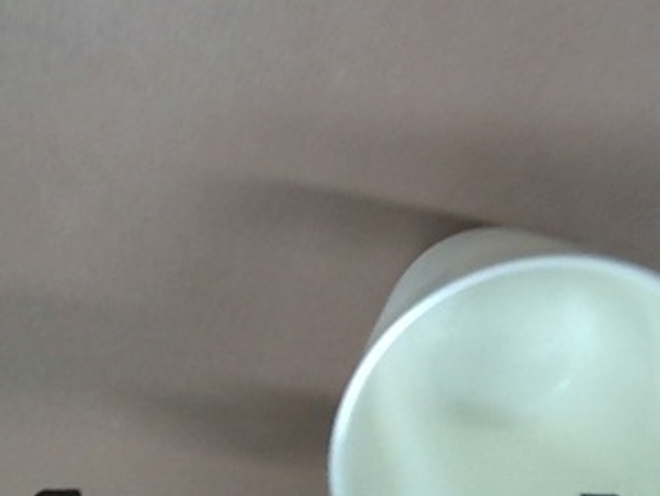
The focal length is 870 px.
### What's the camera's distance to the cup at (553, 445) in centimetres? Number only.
21.5

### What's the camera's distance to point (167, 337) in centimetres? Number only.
23.6

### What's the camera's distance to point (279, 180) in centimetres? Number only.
22.6

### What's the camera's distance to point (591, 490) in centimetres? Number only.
19.5

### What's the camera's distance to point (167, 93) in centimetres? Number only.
22.2

